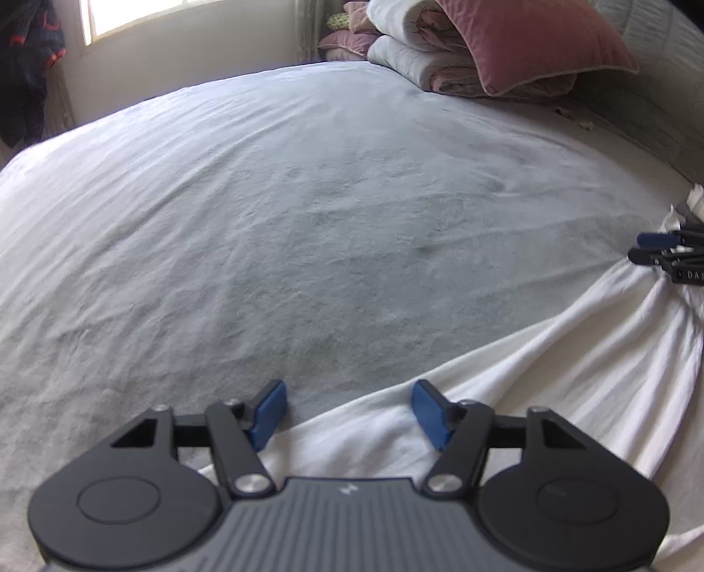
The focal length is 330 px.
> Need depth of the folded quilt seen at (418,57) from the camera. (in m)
Approx. 0.617m.
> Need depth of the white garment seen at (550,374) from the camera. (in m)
Approx. 0.152m.
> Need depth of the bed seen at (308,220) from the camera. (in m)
Approx. 0.252m.
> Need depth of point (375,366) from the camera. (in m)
Approx. 0.167m.
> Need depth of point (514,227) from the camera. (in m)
Approx. 0.252m.
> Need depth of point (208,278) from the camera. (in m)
Approx. 0.209m.
